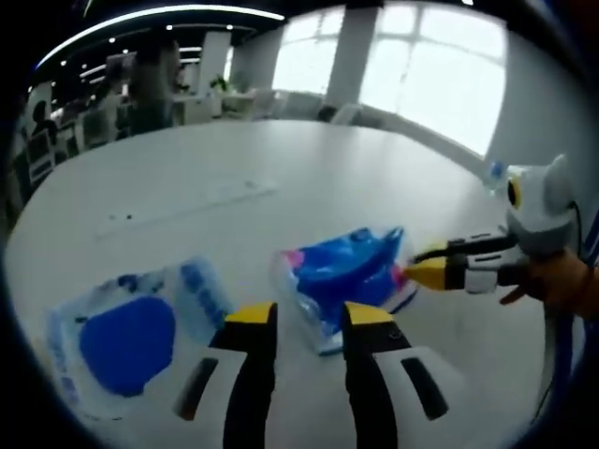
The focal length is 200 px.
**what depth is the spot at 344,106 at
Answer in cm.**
It's 102.3 centimetres away.

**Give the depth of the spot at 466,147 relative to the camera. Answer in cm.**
139.9 centimetres or so.

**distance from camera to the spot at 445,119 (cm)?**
About 149.6 centimetres.

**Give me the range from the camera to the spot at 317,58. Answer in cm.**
Close to 250.4 centimetres.

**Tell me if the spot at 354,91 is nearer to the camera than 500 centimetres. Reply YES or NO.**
YES.

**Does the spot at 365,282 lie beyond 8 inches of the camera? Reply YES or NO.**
NO.

